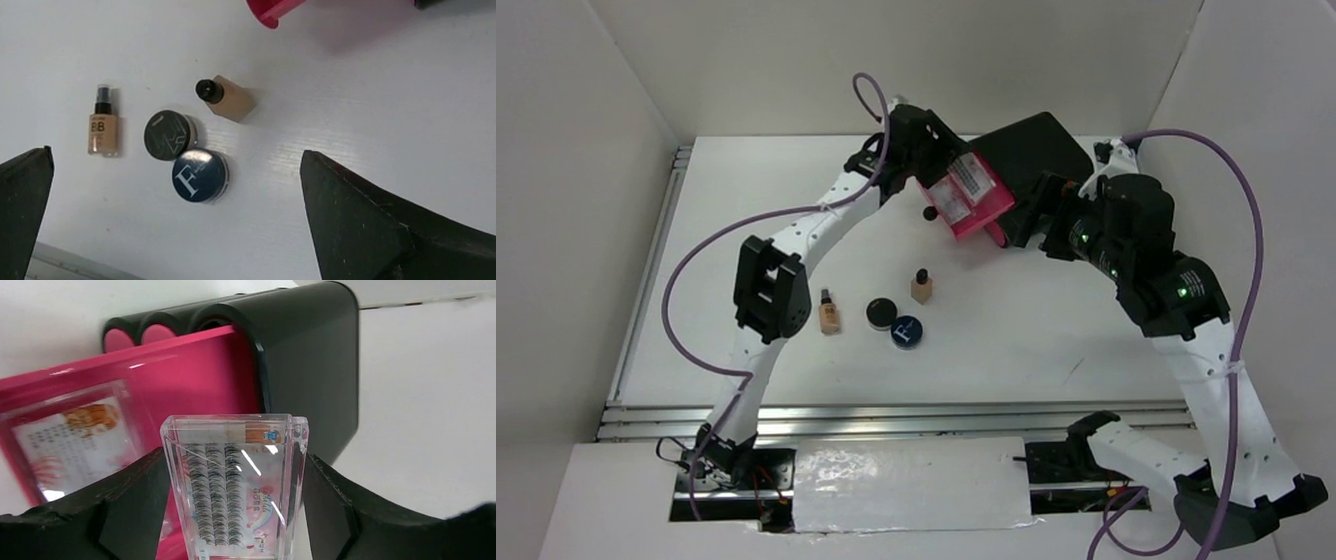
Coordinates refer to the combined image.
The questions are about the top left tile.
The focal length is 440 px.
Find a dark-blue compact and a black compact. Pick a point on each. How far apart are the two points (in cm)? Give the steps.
Dark-blue compact: pixel (199, 175), depth ≈ 50.2 cm
Black compact: pixel (169, 134), depth ≈ 53.1 cm
Offset in the image plane ≈ 5.7 cm
Depth offset = 53.1 - 50.2 = 2.9 cm
Straight-line distance = √(offset in the image plane² + depth offset²) = √(5.7² + 2.9²) = 6.4 cm
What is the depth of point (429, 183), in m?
0.409
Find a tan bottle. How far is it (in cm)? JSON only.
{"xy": [103, 132], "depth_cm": 57.8}
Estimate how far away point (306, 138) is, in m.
0.475
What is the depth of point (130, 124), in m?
0.595
